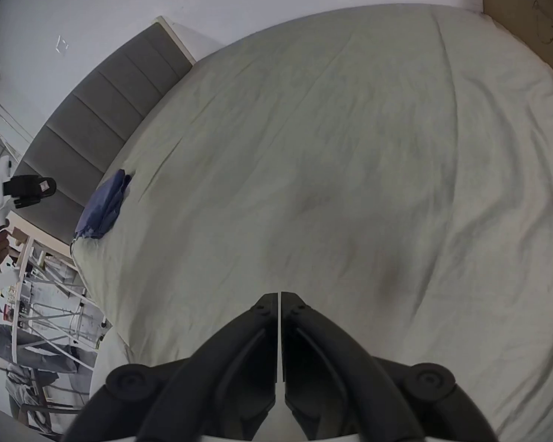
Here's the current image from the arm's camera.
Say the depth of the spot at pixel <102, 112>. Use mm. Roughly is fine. The depth is 592 mm.
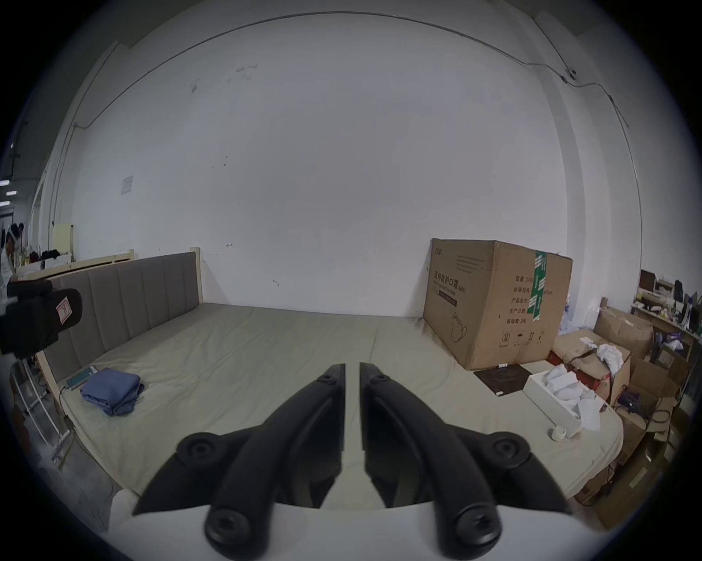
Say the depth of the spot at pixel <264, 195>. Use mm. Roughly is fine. The depth is 1127 mm.
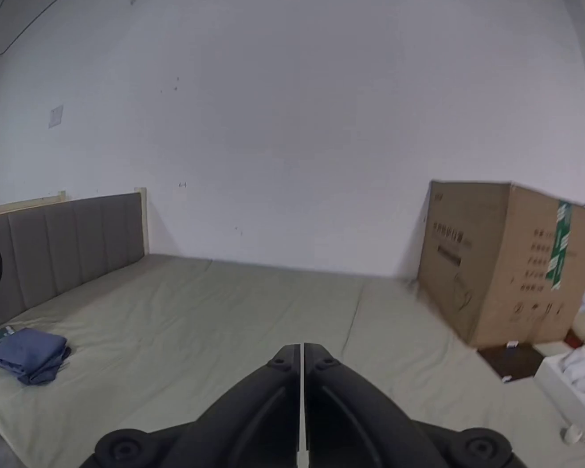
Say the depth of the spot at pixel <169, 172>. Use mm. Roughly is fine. The depth is 1260 mm.
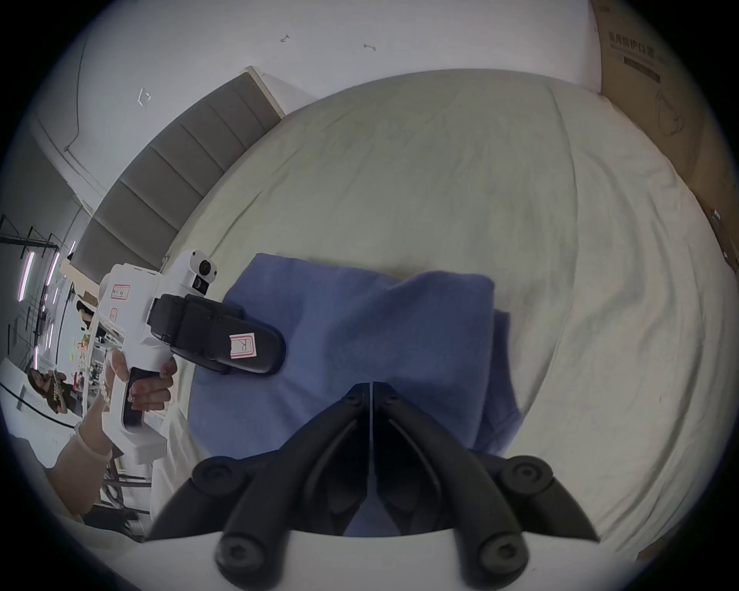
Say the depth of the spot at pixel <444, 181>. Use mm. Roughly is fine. The depth is 202 mm.
